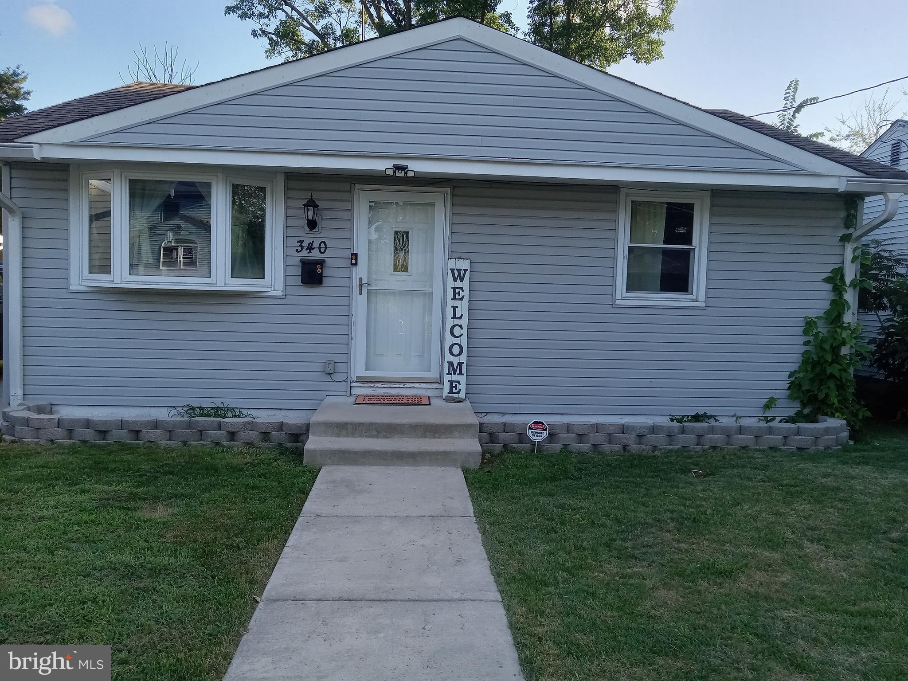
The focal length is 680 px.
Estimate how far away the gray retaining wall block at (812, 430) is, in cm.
645.3
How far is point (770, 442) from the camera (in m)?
6.441
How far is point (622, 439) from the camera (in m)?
6.328
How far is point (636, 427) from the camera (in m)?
6.312
